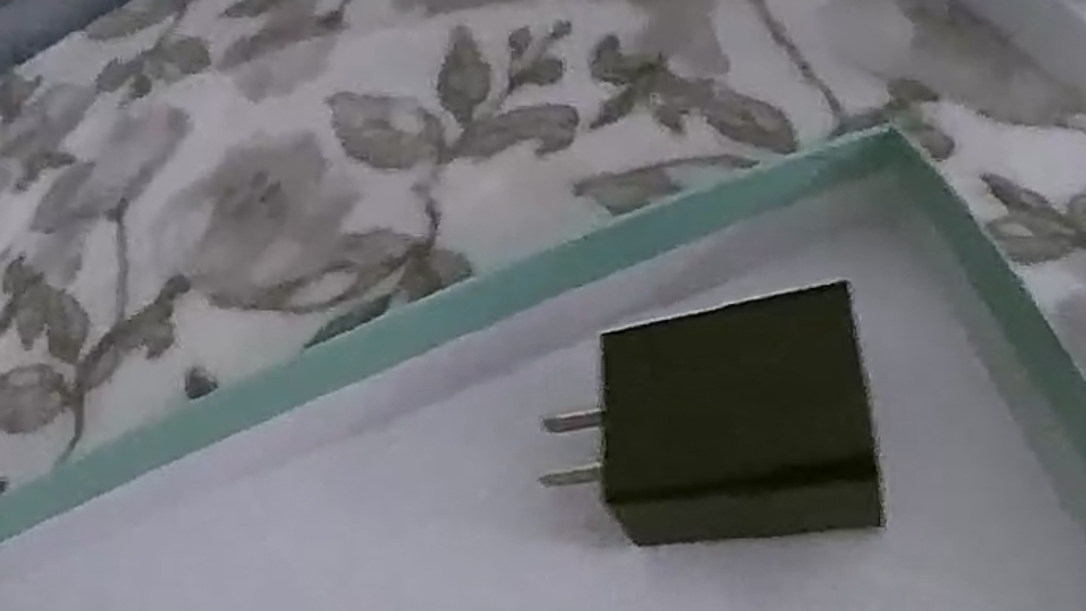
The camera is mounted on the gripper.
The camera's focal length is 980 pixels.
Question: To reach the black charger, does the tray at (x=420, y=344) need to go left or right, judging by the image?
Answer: Right.

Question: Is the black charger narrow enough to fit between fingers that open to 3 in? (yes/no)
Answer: Yes.

